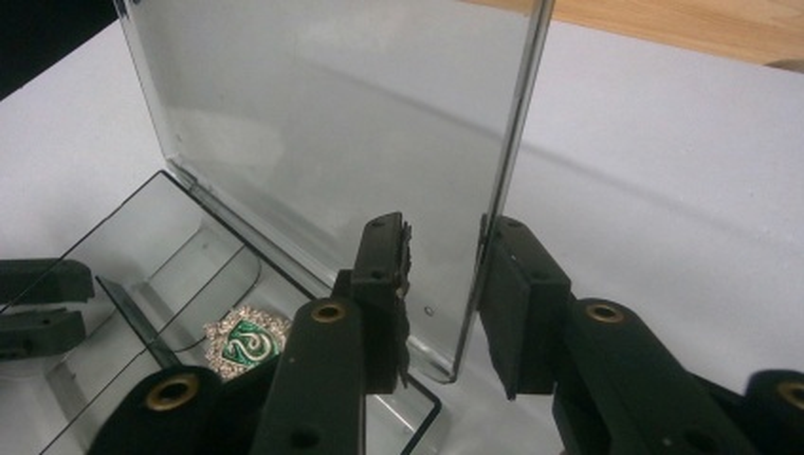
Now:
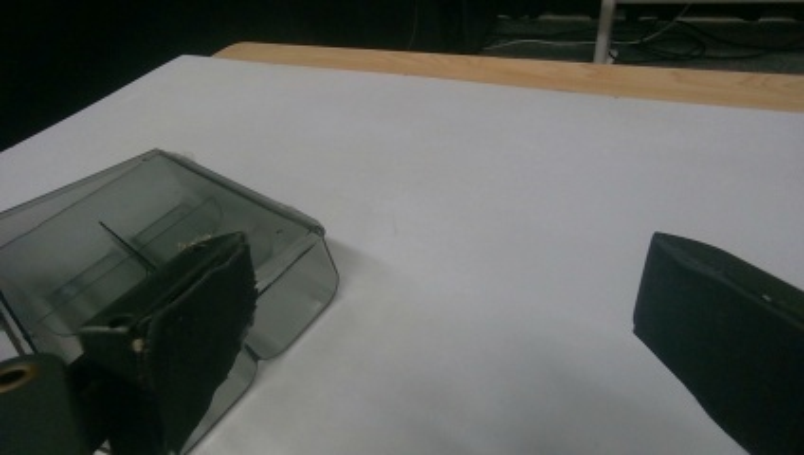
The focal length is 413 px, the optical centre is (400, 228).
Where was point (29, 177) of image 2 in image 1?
[34, 144]
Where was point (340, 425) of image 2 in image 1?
out of view
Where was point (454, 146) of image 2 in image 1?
[619, 184]
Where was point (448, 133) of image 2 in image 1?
[608, 152]
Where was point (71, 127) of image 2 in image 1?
[81, 65]
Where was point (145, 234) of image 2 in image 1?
[160, 278]
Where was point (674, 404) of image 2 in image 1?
out of view
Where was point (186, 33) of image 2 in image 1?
out of view
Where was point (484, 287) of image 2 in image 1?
out of view
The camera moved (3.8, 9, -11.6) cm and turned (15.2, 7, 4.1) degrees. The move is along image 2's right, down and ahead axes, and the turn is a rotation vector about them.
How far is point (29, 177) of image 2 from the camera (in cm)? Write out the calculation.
Match in image 1: (34, 144)
Lens distortion: small
Corrected for the turn = (34, 144) rotated by (-15.2, -7, -4.1) degrees = (-64, 282)
Parallax in y = 282 − 177 = 105 px
Pixels from centre = 282 − 228 = 54 px
Depth = (focal length × move down − pixels from centre × move ahead) ÷ parallax = (413 × 9 − 54 × (-11.6)) ÷ 105 = (3717 − (-626.4)) ÷ 105 = 4343.4 ÷ 105 = 41.4 cm
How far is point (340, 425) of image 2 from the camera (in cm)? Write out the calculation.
Match in image 1: out of view, so can't triangulate
Depth by eye ≈ 18.5 cm
